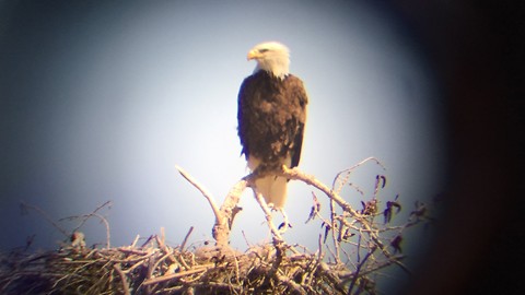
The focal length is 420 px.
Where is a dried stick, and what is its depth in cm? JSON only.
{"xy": [202, 191], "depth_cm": 187.3}
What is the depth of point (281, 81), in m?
2.521
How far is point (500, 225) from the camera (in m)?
1.924
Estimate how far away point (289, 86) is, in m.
2.511
